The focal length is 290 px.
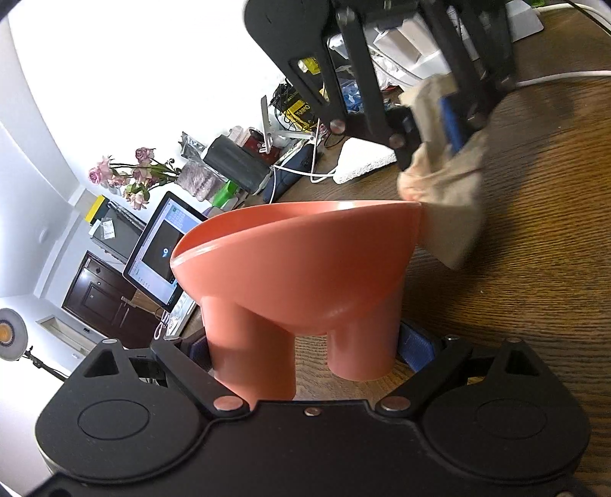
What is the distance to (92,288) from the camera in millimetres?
2700

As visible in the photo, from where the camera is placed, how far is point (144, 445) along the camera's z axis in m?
0.041

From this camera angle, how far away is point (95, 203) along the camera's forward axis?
2.203m

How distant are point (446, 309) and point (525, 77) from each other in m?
0.221

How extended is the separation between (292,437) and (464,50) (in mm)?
194

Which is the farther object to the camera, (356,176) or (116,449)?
(356,176)

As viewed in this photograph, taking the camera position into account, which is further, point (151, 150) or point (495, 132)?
point (151, 150)

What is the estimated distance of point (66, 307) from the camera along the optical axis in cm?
250.2

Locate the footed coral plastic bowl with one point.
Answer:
(301, 260)

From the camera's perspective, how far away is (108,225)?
219.9 centimetres

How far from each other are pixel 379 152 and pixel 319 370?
0.221 metres

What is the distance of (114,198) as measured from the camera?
2.220 metres

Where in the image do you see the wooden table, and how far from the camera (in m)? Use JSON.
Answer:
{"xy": [535, 229], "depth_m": 0.122}

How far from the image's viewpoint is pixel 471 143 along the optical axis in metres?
0.146

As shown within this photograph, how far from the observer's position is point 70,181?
2296 mm

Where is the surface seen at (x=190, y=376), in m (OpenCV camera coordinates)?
(-0.034, 0.035, 0.071)

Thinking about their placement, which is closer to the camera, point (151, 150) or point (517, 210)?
point (517, 210)

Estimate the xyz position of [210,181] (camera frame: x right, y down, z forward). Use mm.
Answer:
(-381, -276, 1027)

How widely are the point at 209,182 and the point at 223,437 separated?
1.092 m
